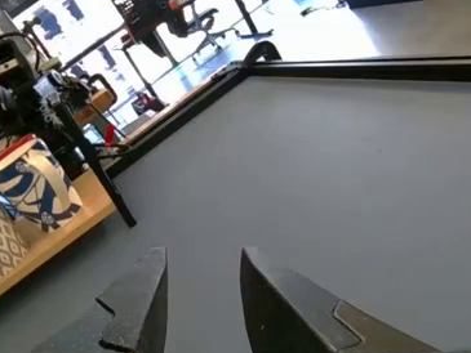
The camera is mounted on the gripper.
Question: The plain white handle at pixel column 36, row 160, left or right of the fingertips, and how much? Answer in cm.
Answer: 17 cm to the left

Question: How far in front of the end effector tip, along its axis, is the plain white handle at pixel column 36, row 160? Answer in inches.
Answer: 15 in

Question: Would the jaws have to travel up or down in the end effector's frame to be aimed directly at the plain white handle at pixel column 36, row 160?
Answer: down

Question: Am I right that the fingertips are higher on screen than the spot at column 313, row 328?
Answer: yes

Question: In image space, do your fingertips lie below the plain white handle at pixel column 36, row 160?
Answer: yes

